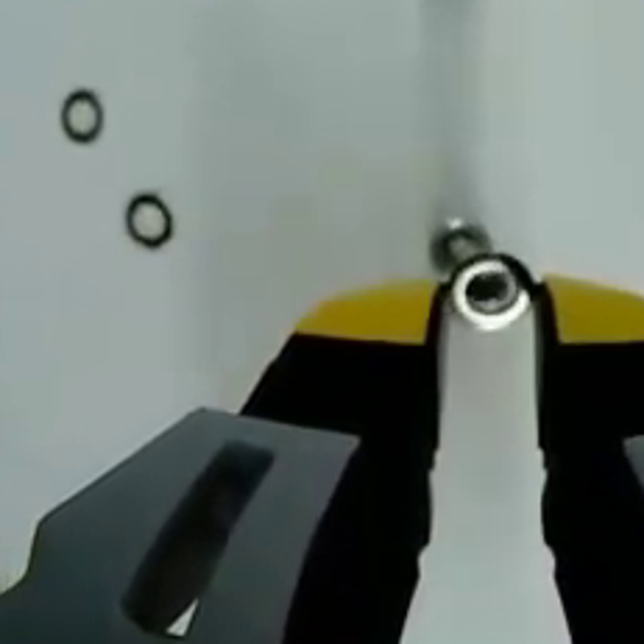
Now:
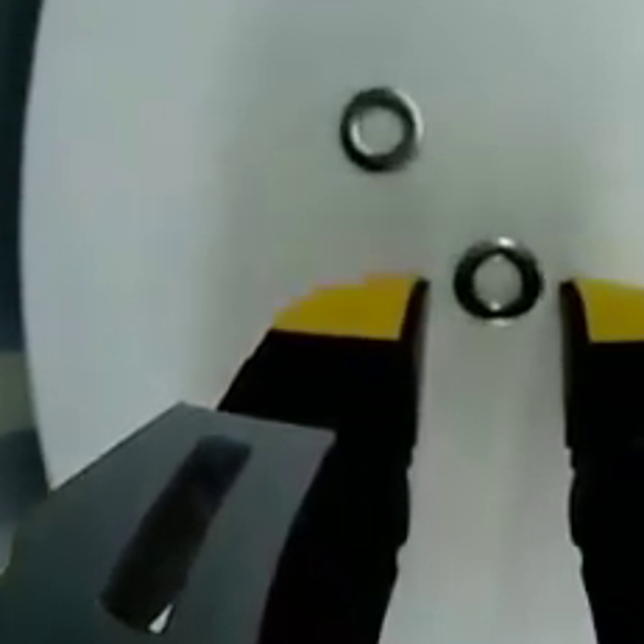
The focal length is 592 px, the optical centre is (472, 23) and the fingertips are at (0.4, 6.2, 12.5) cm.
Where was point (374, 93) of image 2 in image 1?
[83, 92]
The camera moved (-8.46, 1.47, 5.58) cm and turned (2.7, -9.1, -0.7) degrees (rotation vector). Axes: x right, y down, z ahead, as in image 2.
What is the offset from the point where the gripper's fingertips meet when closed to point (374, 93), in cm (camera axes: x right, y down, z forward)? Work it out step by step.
Same point in image 1: (83, 92)
Lens distortion: too large to triangulate
Depth by eye ≈ 13.5 cm
Right of the camera = (x - centre x) * depth / focal length = (374 - 472) * 13.5 / 592 = -2.2 cm
Down from the camera = (y - centre y) * depth / focal length = (93 - 23) * 13.5 / 592 = 1.6 cm
From the fingertips = (right, down, depth) - fingertips = (-2.2, 1.6, 13.5) - (0.4, 6.2, 12.5) = (-2.6, -4.6, 1.0) cm
Would the fingertips close on that exact spot? no
